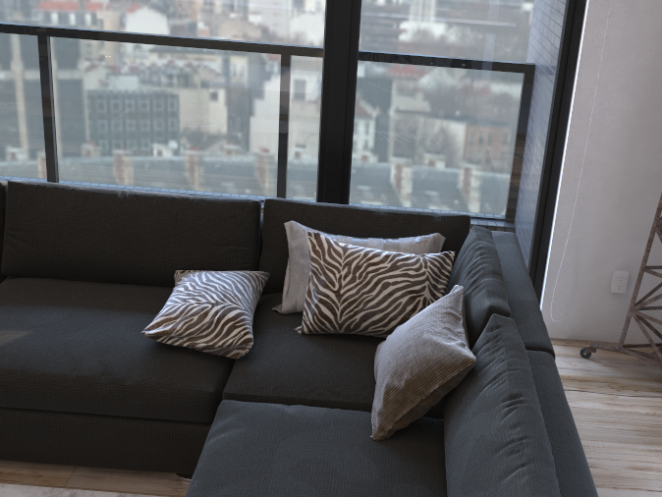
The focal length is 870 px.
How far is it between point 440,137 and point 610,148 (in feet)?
2.30

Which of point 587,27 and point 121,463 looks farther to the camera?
point 587,27

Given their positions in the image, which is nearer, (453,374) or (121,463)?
(453,374)

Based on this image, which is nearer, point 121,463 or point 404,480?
point 404,480

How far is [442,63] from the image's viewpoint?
354 cm

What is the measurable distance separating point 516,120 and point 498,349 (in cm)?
154

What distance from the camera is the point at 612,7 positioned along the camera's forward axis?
331cm

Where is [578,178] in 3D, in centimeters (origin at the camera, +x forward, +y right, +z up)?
(358, 103, 29)

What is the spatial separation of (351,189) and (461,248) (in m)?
0.82

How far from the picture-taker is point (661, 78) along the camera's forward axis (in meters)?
3.40

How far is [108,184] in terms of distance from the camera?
385 centimetres

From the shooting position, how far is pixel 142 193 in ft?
10.9

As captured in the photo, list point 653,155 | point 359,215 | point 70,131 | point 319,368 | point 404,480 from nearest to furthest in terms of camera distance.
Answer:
point 404,480 < point 319,368 < point 359,215 < point 653,155 < point 70,131

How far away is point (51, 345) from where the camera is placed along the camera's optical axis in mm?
2825

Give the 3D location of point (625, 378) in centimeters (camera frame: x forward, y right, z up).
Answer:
(355, 122, -54)

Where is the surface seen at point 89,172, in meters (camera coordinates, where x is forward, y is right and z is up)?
(3.84, -1.04, 0.33)

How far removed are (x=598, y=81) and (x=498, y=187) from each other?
0.61 metres

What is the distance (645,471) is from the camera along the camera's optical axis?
2.96 meters

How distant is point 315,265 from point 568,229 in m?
1.28

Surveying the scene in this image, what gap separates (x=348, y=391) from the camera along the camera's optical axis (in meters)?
2.69

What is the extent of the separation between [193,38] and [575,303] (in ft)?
6.50

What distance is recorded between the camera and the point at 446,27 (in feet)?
11.4

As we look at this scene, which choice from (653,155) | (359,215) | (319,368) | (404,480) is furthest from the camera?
(653,155)
